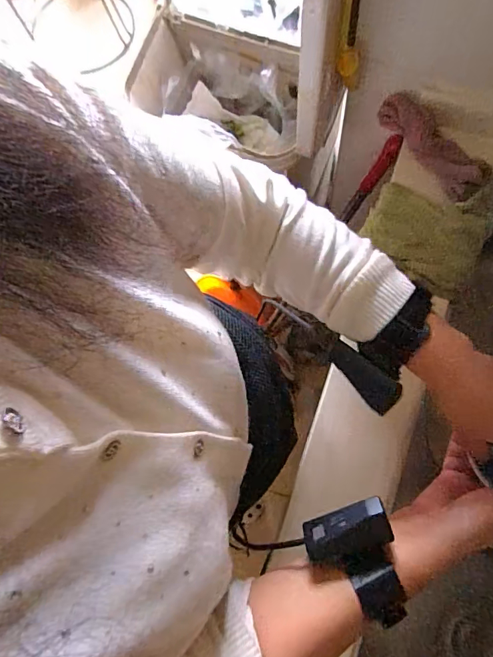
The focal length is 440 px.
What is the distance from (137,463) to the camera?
0.226 m

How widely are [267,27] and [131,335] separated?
0.648m

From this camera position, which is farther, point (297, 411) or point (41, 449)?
point (297, 411)

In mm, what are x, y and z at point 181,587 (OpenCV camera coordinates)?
(-32, 137, 230)

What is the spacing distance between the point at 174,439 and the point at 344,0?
449mm

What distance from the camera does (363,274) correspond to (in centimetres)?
32.7

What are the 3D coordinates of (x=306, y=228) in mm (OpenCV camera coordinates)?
(49, -76, 334)

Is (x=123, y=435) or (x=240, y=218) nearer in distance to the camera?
(x=123, y=435)

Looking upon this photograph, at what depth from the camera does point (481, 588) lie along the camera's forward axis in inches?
22.25

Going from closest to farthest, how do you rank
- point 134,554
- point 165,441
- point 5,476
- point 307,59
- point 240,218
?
point 5,476 → point 134,554 → point 165,441 → point 240,218 → point 307,59

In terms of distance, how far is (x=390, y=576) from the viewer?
329 mm

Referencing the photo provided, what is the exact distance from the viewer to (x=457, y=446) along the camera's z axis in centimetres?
41.1

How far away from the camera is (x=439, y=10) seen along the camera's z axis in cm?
43.8

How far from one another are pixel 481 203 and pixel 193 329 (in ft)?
1.352

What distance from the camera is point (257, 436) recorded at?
1.708 ft

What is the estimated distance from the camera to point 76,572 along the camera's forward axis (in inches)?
7.48

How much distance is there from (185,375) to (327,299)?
13.9cm

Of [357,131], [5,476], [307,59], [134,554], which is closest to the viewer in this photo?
[5,476]

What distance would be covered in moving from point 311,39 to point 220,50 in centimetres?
29.9

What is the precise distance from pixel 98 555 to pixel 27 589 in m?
0.033

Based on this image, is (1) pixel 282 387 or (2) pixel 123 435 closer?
(2) pixel 123 435

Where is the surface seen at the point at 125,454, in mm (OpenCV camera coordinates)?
(-57, 63, 221)

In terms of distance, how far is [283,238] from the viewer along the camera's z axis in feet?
1.101
